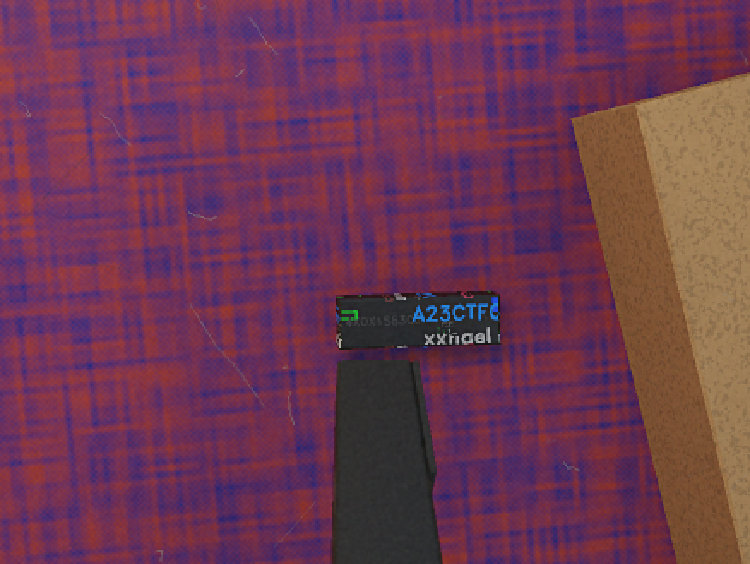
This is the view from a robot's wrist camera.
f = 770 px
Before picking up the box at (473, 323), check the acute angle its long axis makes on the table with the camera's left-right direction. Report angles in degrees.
1°

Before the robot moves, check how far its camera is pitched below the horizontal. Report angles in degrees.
79°

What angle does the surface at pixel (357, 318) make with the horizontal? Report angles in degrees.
0°

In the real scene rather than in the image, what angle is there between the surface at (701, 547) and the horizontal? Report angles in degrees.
90°

